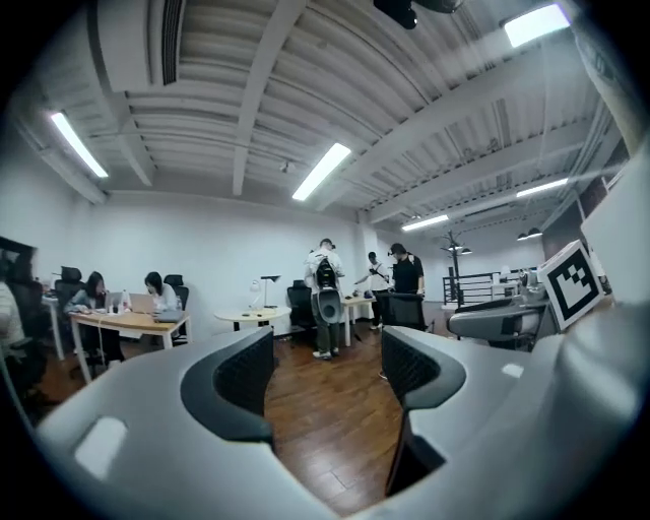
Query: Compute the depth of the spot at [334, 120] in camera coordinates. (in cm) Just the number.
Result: 143.5
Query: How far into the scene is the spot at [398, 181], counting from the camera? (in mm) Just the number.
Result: 2638
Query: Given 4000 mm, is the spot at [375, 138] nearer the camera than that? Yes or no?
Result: yes
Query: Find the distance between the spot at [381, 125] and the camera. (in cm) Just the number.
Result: 147.9
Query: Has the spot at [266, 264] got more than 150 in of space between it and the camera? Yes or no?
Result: no
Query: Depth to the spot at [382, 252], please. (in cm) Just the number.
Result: 434.4
